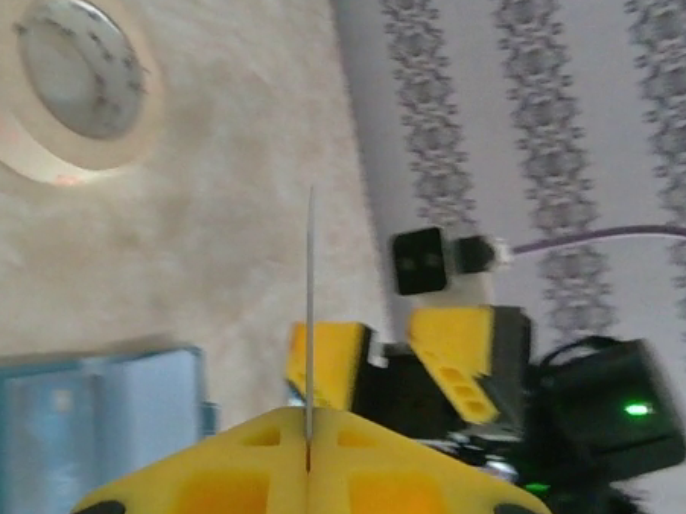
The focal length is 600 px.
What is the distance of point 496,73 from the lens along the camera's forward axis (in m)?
0.704

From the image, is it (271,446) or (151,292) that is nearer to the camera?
(271,446)

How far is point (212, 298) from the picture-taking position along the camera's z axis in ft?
1.444

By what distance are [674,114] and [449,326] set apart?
50.4 cm

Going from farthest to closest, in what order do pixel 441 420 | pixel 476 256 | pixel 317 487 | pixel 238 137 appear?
1. pixel 238 137
2. pixel 476 256
3. pixel 441 420
4. pixel 317 487

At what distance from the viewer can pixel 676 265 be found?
0.657 metres

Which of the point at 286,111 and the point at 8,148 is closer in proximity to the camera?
the point at 8,148

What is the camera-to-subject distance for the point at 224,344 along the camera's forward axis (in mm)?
447

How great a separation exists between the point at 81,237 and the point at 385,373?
195 mm

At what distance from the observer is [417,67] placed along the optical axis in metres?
0.742

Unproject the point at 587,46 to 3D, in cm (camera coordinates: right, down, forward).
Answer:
(26.9, -23.2, 66.1)

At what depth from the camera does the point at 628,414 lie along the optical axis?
318mm

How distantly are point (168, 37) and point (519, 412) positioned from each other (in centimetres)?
34.7

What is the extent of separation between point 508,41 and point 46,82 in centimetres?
53.7

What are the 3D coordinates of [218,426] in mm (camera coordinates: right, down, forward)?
(-89, 120, 427)

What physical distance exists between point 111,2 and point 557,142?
1.702 ft

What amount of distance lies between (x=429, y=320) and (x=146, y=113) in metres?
0.207

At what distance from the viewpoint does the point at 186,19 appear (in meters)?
0.450

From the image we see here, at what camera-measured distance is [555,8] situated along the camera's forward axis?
66.8cm

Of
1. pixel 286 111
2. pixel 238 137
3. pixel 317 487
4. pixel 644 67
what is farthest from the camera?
pixel 644 67

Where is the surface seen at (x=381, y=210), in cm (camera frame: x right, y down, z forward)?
(4.7, -6.0, 76.5)

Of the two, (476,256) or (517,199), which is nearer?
(476,256)

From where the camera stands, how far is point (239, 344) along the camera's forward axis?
18.22 inches
